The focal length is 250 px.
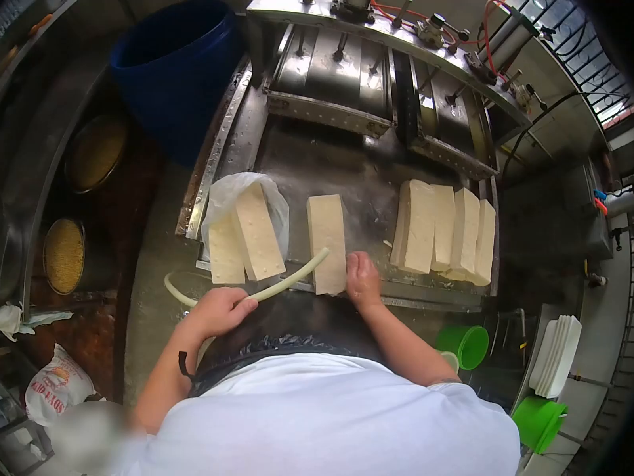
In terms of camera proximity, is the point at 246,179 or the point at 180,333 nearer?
the point at 180,333

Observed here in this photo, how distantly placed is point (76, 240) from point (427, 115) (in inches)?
62.44

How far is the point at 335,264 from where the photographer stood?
572mm

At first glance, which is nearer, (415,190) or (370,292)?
(370,292)

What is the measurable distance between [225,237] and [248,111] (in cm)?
39.8

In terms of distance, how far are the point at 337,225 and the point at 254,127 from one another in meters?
0.379

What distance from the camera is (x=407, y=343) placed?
421 millimetres

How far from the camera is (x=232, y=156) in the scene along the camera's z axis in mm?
612

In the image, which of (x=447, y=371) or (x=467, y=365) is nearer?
(x=447, y=371)

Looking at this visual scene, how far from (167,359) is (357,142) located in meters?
0.724

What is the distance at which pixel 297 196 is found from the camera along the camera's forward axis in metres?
0.618

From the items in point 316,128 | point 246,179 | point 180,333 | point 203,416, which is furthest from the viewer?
point 316,128

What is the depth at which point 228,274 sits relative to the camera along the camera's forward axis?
542 mm

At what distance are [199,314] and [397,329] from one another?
379 millimetres

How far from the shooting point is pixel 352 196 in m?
0.644

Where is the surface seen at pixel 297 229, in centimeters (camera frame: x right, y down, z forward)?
(-4.9, -2.0, 61.0)

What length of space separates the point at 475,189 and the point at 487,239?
24.1 centimetres

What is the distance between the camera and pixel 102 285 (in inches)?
41.86

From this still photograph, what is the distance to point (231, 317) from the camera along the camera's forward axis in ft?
1.293

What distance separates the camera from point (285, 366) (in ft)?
0.864

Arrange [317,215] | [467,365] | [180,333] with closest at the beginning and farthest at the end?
[180,333]
[317,215]
[467,365]

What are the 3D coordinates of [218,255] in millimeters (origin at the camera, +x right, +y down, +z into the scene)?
(-228, 41, 537)

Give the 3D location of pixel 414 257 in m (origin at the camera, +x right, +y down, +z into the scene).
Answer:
(0.245, 0.048, 0.575)
